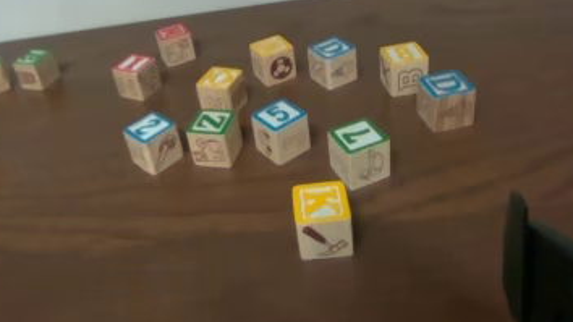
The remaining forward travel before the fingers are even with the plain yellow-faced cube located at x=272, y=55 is 35.2 cm.
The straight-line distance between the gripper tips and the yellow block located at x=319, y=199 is 21.1 cm.
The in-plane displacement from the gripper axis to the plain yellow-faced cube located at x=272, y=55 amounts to 3.5 cm to the right and 9.3 cm down.
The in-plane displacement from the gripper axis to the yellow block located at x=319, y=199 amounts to 5.0 cm to the right and 11.0 cm down.
